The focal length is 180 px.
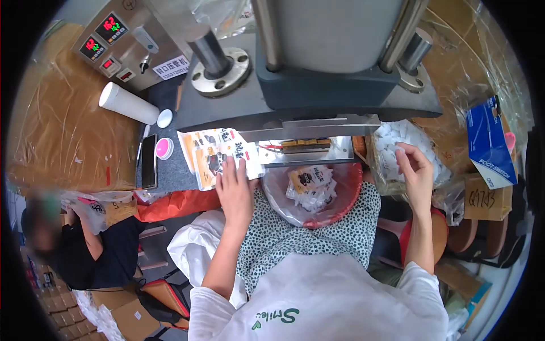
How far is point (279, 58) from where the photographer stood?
3.23 inches

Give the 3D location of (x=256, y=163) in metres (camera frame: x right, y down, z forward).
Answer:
(-0.038, -0.016, 0.391)

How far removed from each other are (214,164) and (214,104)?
28.8 centimetres

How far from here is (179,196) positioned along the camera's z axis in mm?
586

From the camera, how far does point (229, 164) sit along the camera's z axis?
1.252ft

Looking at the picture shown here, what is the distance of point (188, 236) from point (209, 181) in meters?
0.326

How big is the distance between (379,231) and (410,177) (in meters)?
0.844

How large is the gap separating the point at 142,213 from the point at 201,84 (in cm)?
78.6

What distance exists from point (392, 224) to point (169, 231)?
4.800 ft

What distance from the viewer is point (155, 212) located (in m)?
0.592

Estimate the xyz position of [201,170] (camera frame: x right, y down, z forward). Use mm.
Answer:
(-171, -1, 388)

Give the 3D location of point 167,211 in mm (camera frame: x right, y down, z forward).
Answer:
(-401, 153, 562)

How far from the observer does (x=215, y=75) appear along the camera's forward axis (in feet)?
0.391

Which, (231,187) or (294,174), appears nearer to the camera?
(231,187)

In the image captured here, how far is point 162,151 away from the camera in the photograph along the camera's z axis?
0.403 m

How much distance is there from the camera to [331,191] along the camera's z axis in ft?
2.269

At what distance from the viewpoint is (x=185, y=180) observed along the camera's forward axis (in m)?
0.401

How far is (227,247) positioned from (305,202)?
18.45 inches

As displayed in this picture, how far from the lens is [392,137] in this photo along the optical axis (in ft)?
1.018
